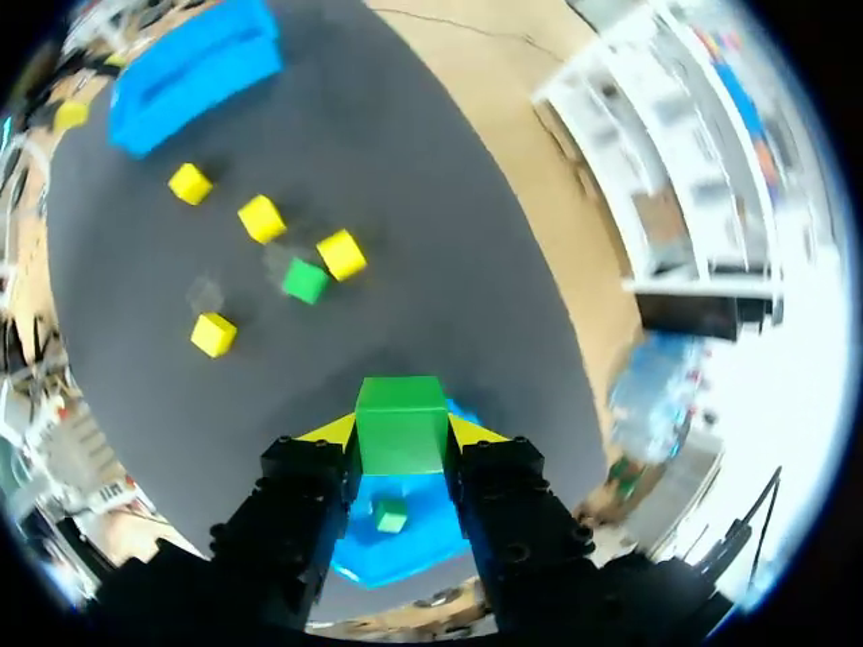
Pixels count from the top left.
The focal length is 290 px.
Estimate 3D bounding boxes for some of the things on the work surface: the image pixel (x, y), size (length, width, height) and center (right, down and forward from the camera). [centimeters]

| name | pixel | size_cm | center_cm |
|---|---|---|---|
| yellow cube | [212, 333] | [3.9, 3.6, 2.9] | [-20.7, 1.1, 21.8] |
| yellow cube | [260, 219] | [4.1, 3.2, 2.9] | [-15.4, -9.5, 22.0] |

